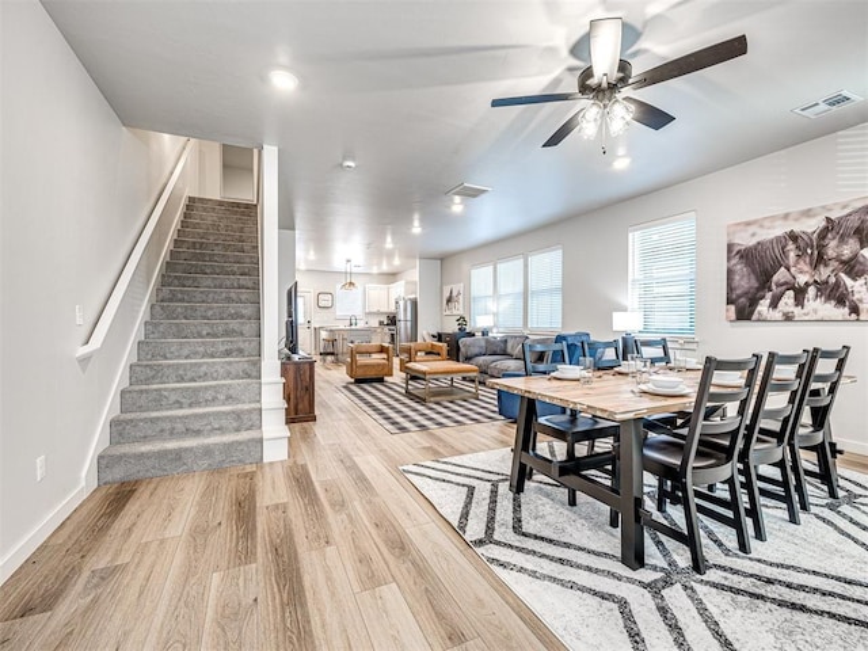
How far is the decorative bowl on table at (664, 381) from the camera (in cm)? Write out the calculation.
Edges: (649, 380), (683, 383)
Real size ≈ 18.4 cm
Size in the image = √((683 − 649)² + (383 − 380)²) = 34 px
Focal length ≈ 400 px
Distance from the camera = focal length × real size ÷ size in the image = 400 × 18.4 ÷ 34 = 216.5 cm
